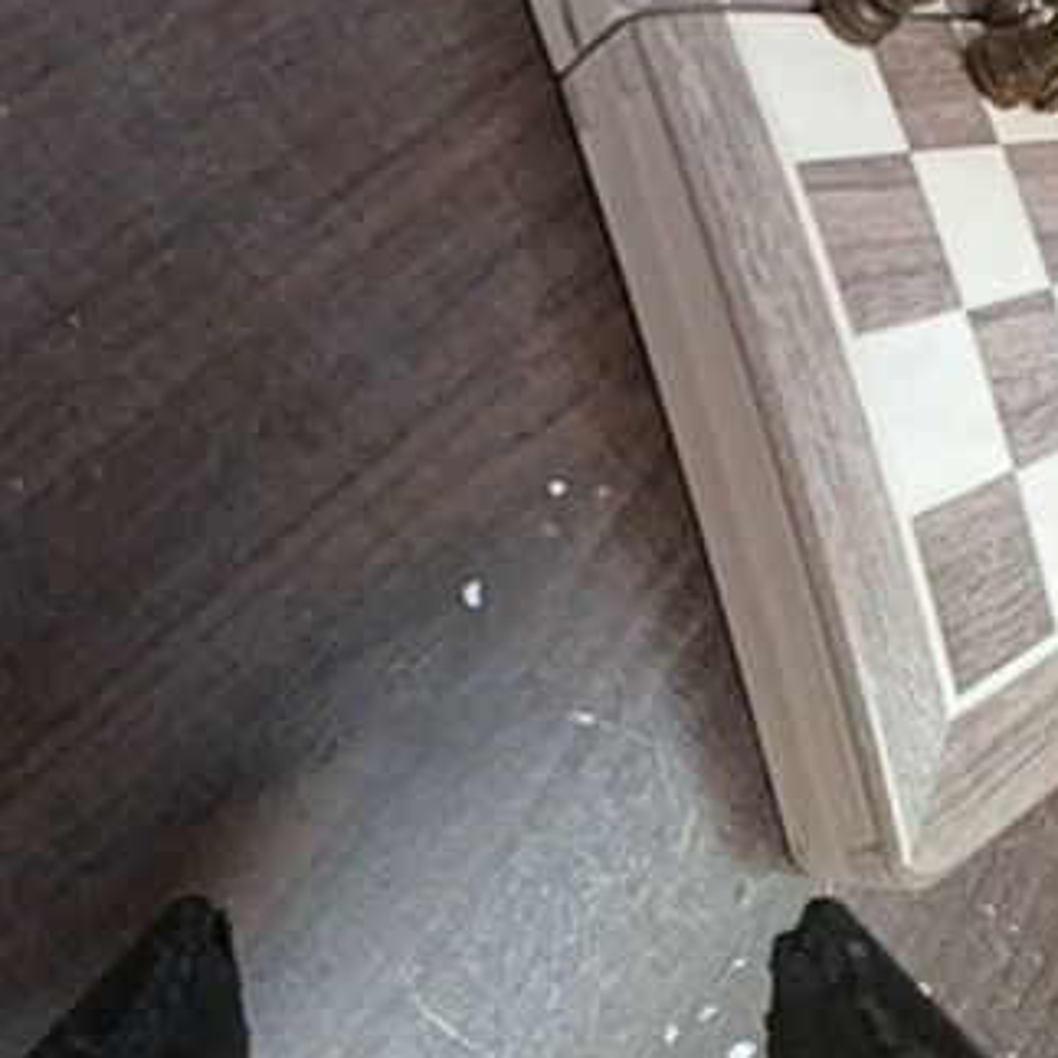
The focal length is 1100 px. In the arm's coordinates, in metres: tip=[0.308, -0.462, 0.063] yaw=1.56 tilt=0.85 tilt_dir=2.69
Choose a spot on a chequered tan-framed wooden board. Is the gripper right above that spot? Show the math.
Chequered tan-framed wooden board: at (1017, 411)
Spot straight below the gripper: (341, 890)
Gap right in the image ≈ 0.111 m
Gap up in the image ≈ 0.075 m
Image right, in the arm's axes = (cos(yaw), sin(yaw)) = (cos(1.56), sin(1.56)) = (0.011, 1.000)
Image up, in the arm's axes = (-sin(yaw), cos(yaw)) = (-1.000, 0.011)
Move = gap right × image right + gap up × image up = 0.111 × (0.011, 1.000) + 0.075 × (-1.000, 0.011) = (-0.074, 0.112) m
Target = tip + move = (0.308, -0.462) + (-0.074, 0.112) = (0.234, -0.350) m
Distance to move = √((-0.074)² + 0.112²) = 0.134 m
Lined up (within 0.02 m)? 0.134 ≥ 0.02, so no
